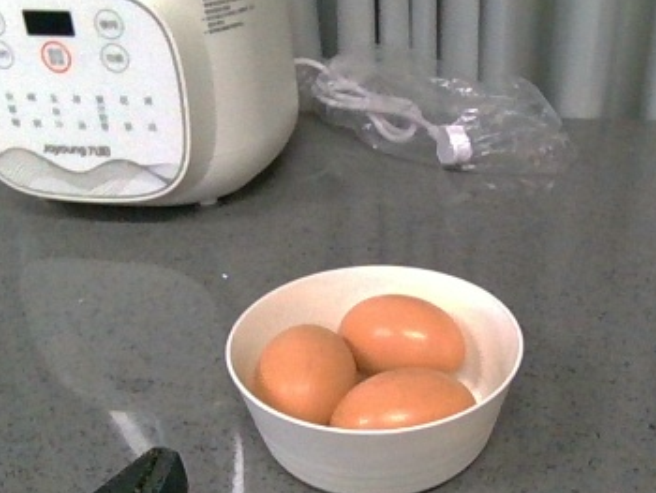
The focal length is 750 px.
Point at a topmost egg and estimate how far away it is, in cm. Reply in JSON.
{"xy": [394, 330], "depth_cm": 32.1}
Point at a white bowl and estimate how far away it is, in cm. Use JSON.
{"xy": [347, 462], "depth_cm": 26.7}
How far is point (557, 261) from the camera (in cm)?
46.4
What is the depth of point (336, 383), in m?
0.294
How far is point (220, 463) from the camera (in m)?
0.305
